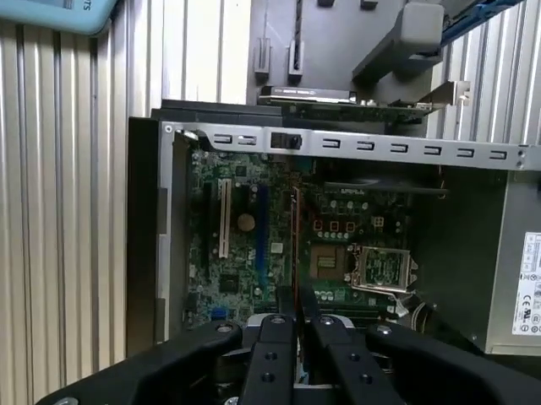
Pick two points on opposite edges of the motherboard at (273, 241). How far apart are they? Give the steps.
Actual size ≈ 24.7 cm
Edge pixels: (191, 238), (407, 247)
Size in pixels = √((407 − 191)² + (247 − 238)²) = 216 px
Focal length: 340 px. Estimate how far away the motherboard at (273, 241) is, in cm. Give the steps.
Distance = focal length × actual size ÷ size in pixels = 340 × 24.7 ÷ 216 = 38.9 cm
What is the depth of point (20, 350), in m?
0.403
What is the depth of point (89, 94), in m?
0.369
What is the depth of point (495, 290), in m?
0.243
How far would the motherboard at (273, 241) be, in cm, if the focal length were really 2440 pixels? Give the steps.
Distance = focal length × actual size ÷ size in pixels = 2440 × 24.7 ÷ 216 = 279.0 cm
